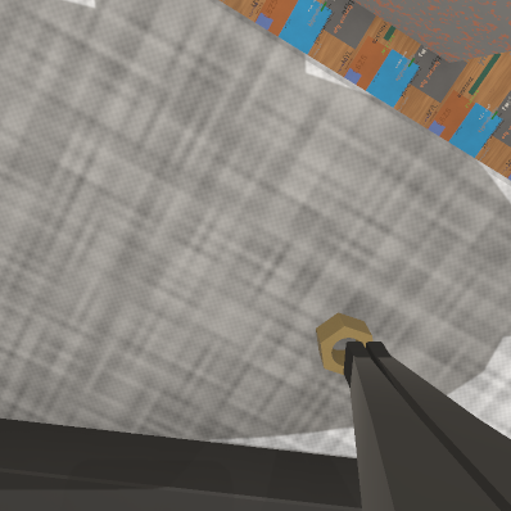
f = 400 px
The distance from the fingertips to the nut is 2.5 cm.
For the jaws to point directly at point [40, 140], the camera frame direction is up.
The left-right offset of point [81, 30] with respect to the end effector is 9.0 cm left.
